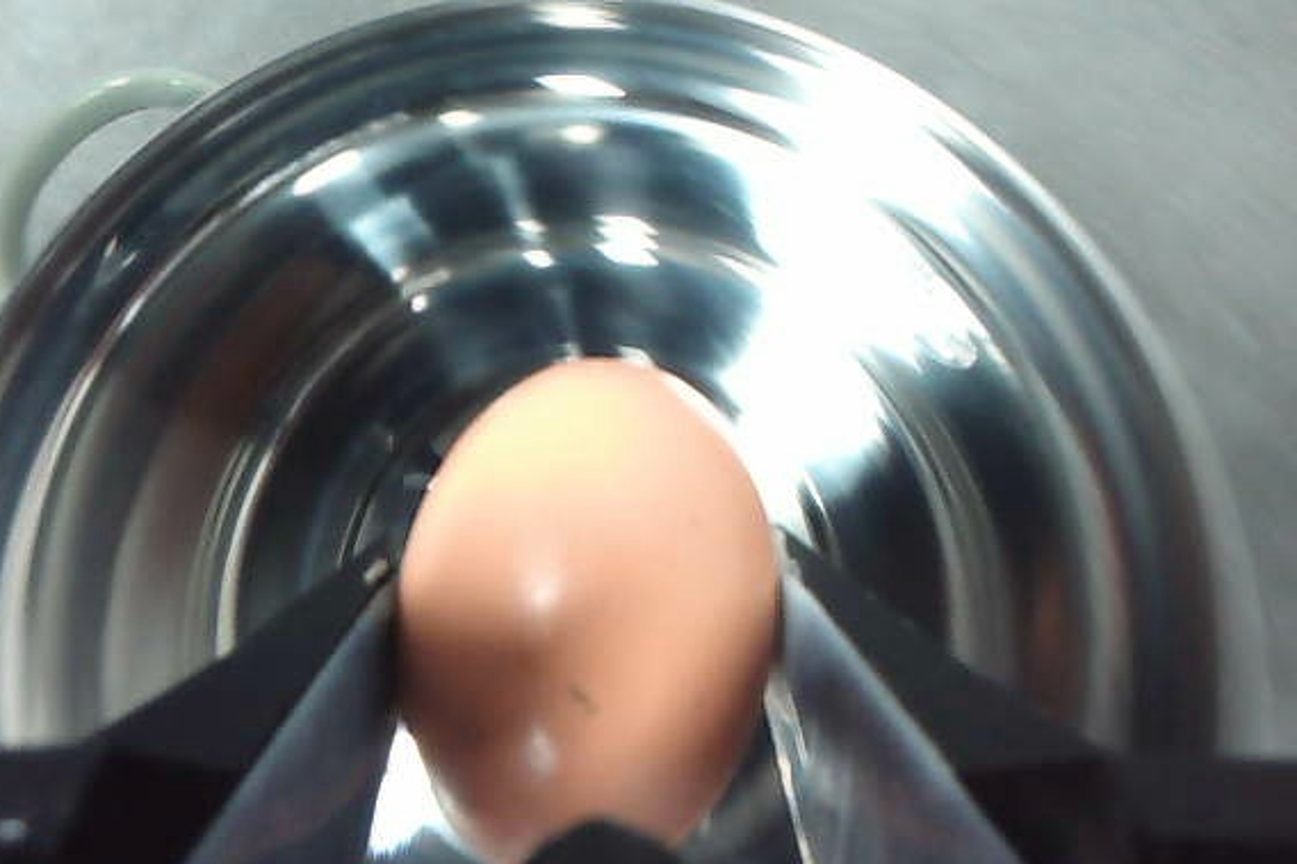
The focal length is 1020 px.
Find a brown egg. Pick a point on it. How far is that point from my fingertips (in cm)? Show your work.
Where the fingertips would meet: pixel (584, 557), depth ≈ 13.4 cm
Brown egg: pixel (591, 589), depth ≈ 10.3 cm
Ahead = object depth − fingertip depth = 10.3 − 13.4 = -3.1 cm
Right of the fingertips ≈ 0.1 cm
Down from the fingertips ≈ -0.3 cm
Straight-line distance = √(ahead² + right² + down²) = √((-3.1)² + 0.1² + (-0.3)²) = 3.1 cm
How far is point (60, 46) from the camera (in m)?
0.397
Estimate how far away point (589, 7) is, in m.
0.213
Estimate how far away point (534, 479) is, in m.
0.111
